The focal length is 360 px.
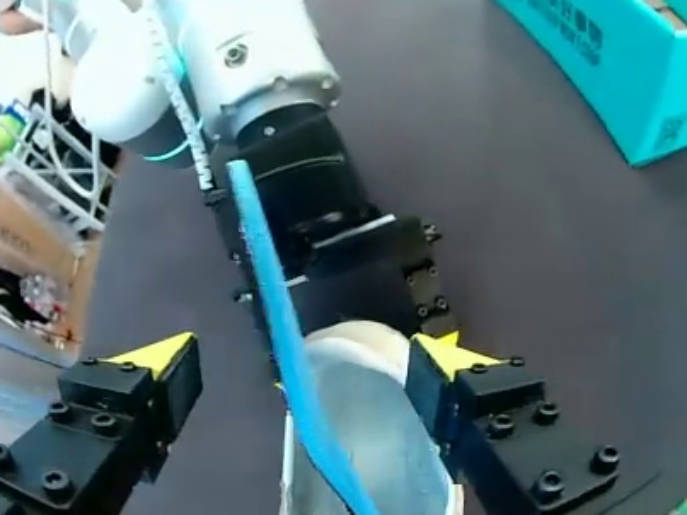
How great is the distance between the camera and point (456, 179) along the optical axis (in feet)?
0.991

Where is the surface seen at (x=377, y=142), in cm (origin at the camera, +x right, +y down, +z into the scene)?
(3.6, -11.5, 34.9)

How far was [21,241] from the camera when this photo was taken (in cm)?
132.9

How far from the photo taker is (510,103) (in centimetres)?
31.3

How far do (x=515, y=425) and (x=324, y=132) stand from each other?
0.164 m

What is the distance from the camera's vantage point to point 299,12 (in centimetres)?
19.1

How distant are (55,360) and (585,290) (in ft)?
3.044

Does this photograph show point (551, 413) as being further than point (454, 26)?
No

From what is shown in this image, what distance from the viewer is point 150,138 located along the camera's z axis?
24.6 cm

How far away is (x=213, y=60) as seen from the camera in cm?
18.0

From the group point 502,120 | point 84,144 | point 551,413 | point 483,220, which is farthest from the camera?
point 84,144

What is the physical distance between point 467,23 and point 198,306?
0.476 meters

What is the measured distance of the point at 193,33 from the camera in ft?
0.598

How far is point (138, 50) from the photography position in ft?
0.646

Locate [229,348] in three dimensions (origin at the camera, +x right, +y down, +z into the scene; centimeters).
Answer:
(-10.0, 8.4, 30.5)

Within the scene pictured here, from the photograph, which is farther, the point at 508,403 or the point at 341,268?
the point at 341,268

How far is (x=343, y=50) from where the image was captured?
43.8 cm

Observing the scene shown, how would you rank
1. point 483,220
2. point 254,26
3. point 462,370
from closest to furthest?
point 462,370, point 254,26, point 483,220

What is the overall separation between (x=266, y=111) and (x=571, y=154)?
0.875ft

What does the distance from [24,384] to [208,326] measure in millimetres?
524

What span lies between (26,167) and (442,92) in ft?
6.430

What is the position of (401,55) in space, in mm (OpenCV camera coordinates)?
(78, -248, 393)

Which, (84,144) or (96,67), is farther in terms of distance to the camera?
(84,144)
